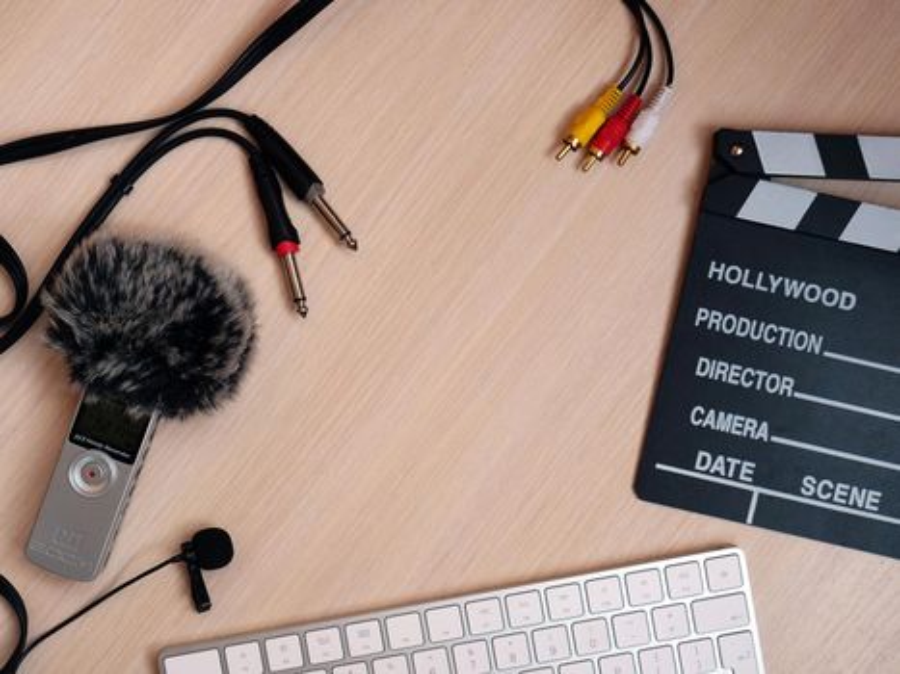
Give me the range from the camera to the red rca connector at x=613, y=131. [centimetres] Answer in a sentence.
From the lens, the red rca connector at x=613, y=131 is about 66.6cm away.

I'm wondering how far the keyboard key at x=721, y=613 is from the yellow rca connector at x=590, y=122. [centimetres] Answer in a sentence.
The distance of the yellow rca connector at x=590, y=122 from the keyboard key at x=721, y=613 is about 23.5cm.

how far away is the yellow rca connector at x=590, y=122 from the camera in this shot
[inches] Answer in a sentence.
The yellow rca connector at x=590, y=122 is at a depth of 26.1in.

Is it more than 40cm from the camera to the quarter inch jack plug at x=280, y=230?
yep

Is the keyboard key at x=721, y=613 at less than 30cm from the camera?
nope

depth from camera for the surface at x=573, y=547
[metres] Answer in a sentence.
Measured from the camera, the surface at x=573, y=547 is 0.672m away.

